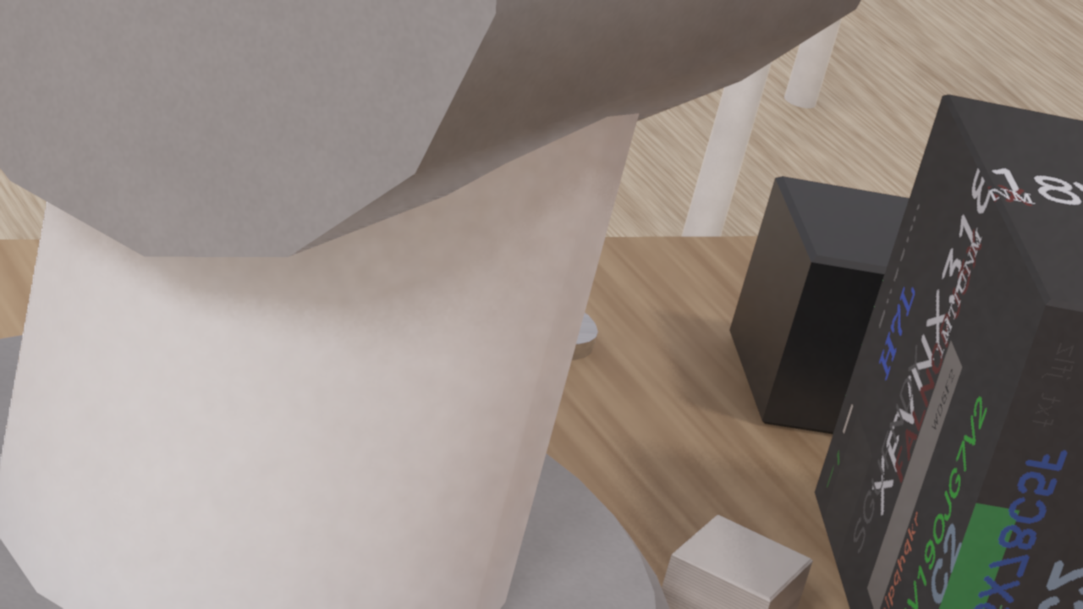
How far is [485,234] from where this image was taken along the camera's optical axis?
0.373 m

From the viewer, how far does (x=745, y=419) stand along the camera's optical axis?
0.580 metres

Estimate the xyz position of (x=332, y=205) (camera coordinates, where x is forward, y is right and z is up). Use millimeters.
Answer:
(337, -24, 11)

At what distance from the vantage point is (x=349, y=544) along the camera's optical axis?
0.391 m

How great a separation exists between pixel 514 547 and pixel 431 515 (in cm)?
3.1

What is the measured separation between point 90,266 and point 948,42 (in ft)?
7.934

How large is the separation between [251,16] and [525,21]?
3.3 centimetres

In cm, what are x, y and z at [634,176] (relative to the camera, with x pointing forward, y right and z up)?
(228.9, 7.2, 10.0)

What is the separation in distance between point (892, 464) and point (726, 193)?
1642 millimetres

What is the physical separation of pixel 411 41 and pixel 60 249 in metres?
0.087

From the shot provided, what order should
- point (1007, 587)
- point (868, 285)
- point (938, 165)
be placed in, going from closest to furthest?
point (1007, 587)
point (938, 165)
point (868, 285)

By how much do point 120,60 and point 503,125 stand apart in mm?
47

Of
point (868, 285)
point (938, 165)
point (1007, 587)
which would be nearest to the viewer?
point (1007, 587)

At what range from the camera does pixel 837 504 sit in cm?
54.1

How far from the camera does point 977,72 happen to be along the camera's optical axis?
8.844 feet

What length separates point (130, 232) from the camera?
35.5 centimetres

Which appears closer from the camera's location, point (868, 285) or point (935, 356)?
point (935, 356)

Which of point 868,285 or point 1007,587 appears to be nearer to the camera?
point 1007,587

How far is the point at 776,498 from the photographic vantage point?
0.553 metres

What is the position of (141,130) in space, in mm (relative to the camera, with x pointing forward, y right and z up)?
(350, -48, 21)

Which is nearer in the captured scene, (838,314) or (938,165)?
(938,165)

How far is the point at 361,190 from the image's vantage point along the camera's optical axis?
334 mm

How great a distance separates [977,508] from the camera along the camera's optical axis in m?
0.465
